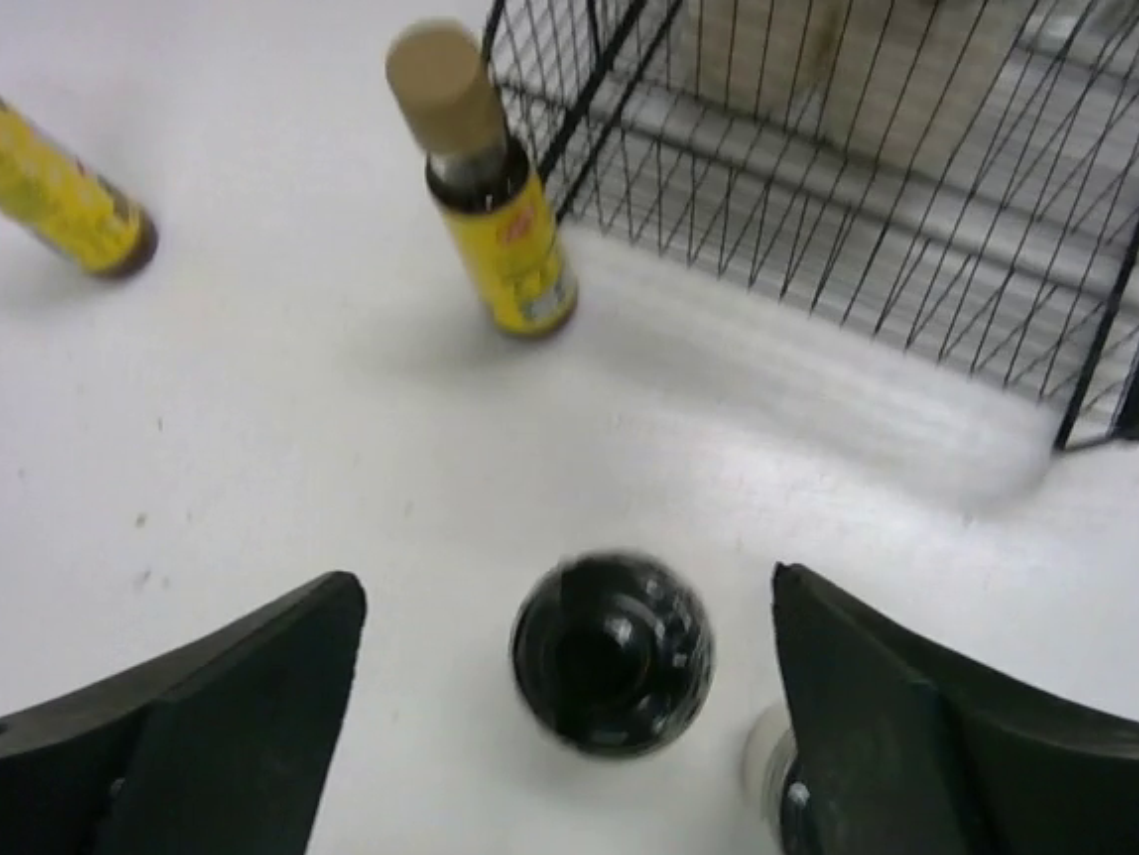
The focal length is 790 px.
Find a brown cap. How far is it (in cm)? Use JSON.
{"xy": [437, 74], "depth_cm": 21.7}
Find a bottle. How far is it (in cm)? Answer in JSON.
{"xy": [481, 177], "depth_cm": 25.3}
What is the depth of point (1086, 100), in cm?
35.6
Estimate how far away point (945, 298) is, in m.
0.338
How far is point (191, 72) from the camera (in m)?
0.411
